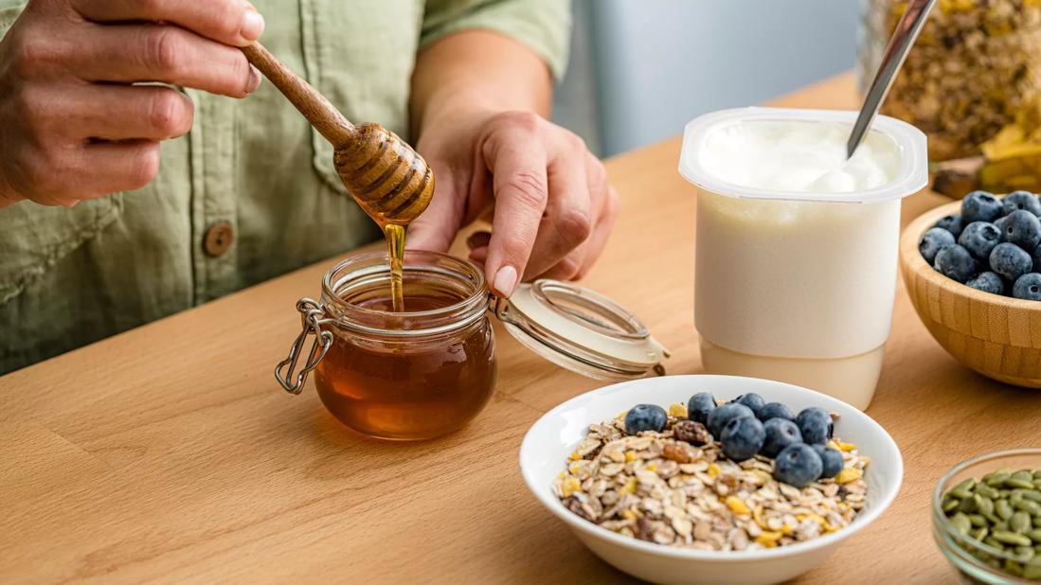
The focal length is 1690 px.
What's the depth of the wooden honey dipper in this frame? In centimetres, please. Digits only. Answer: 60.8
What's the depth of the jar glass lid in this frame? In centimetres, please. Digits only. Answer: 65.9
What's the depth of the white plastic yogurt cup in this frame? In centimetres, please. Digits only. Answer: 61.5
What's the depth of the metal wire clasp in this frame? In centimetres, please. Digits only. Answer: 62.4
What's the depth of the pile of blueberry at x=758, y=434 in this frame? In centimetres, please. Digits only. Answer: 56.3
